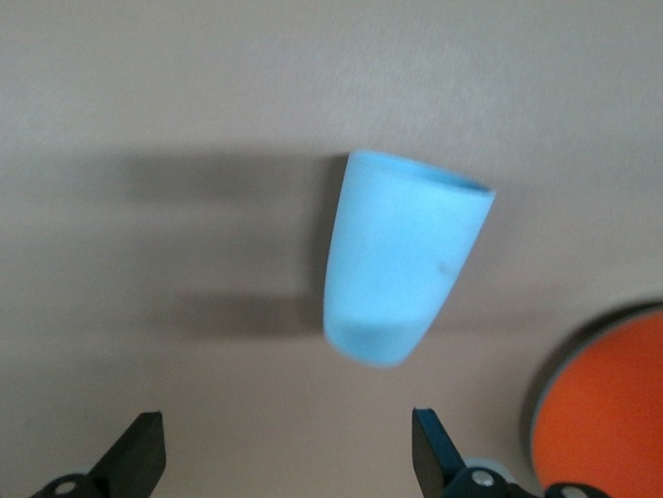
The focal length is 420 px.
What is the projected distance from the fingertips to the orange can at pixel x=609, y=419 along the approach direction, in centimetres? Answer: 5.5
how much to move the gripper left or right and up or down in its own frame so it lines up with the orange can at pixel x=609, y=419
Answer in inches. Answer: 6.6 right and 1.2 down
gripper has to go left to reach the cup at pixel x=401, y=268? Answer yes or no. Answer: No.
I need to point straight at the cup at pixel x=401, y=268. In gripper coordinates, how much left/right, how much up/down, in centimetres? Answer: 5.3 right and 5.2 up
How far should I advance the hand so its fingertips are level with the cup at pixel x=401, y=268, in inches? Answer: 1.9
